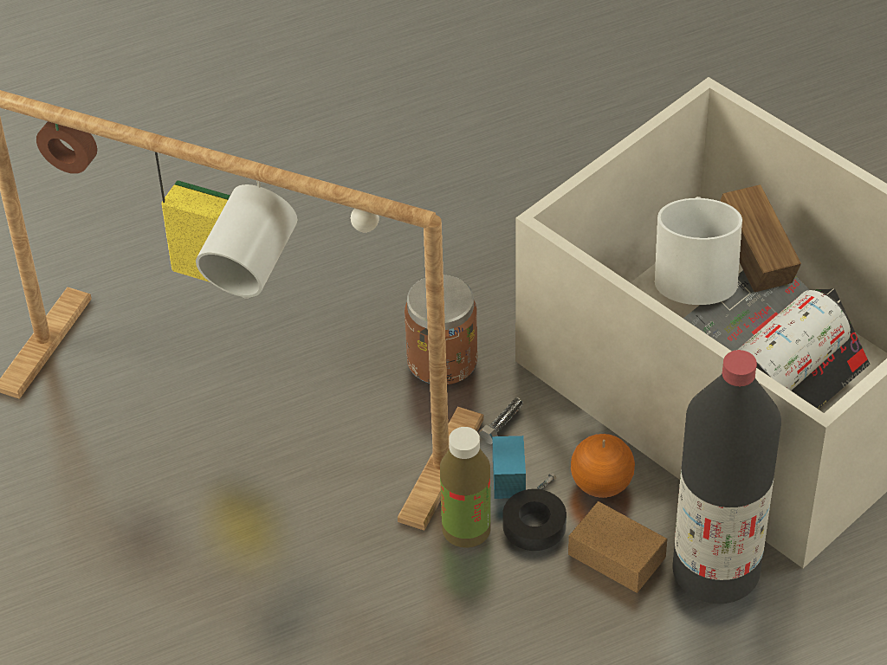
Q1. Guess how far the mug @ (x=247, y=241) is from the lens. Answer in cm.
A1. The mug @ (x=247, y=241) appears at a camera distance of 208 cm.

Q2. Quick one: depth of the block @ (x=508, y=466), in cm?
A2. The block @ (x=508, y=466) has a depth from the camera of 226 cm.

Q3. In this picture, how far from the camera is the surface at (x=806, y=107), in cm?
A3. In camera coordinates, the surface at (x=806, y=107) has a depth of 268 cm.

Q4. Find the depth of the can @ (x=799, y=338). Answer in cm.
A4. The depth at the can @ (x=799, y=338) is 220 cm.

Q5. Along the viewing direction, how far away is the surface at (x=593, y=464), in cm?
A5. The estimated depth of the surface at (x=593, y=464) from the camera is 224 cm.

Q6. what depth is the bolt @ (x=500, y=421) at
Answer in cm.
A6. The distance between the lens and the bolt @ (x=500, y=421) is 234 cm.

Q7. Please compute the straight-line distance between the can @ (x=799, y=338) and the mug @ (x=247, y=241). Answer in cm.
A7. The estimated distance from the mug @ (x=247, y=241) to the can @ (x=799, y=338) is 56 cm.

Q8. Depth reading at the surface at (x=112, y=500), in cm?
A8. The surface at (x=112, y=500) has a depth from the camera of 230 cm.

